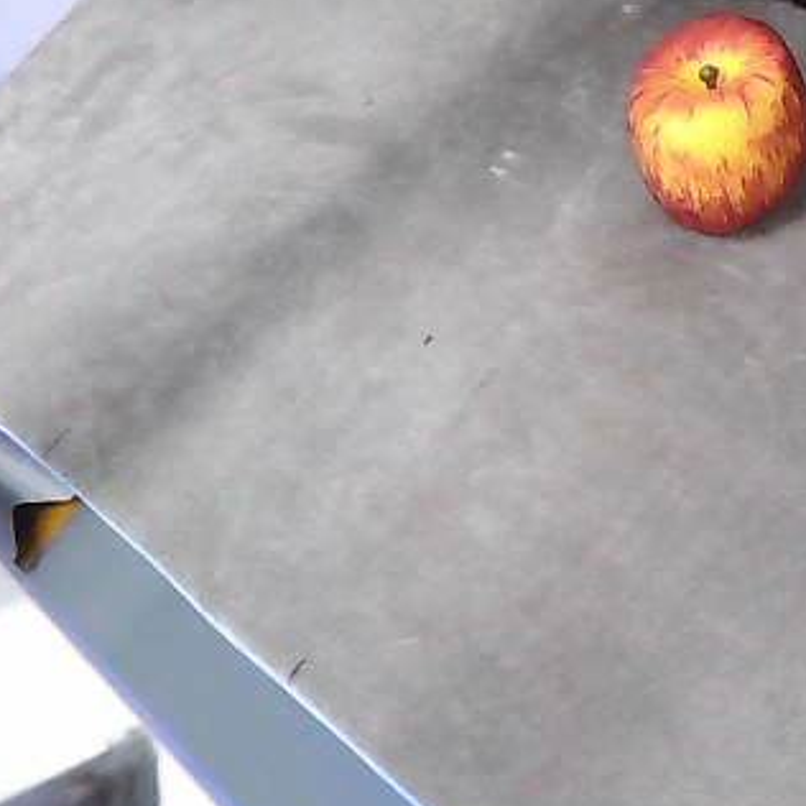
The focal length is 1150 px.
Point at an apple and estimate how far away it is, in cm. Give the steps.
Position in the image: (720, 110)
Opposite edges: (675, 31), (767, 214)
Span in the image = sqrt((767 - 675)**2 + (214 - 31)**2) = 205 px
True span ~ 7.6 cm
Distance from the camera = focal length * true span / span in the image = 1150 * 7.6 / 205 = 42.6 cm
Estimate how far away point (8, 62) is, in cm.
135.7
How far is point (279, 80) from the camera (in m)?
0.652
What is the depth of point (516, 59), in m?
0.576
